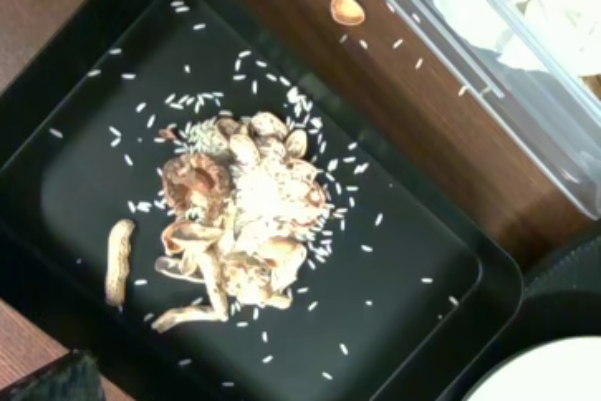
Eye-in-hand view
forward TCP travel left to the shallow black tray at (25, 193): 0.193 meters
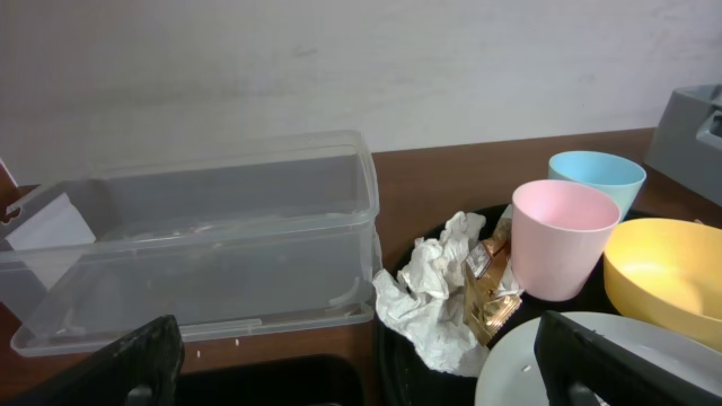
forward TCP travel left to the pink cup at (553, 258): 0.167 meters
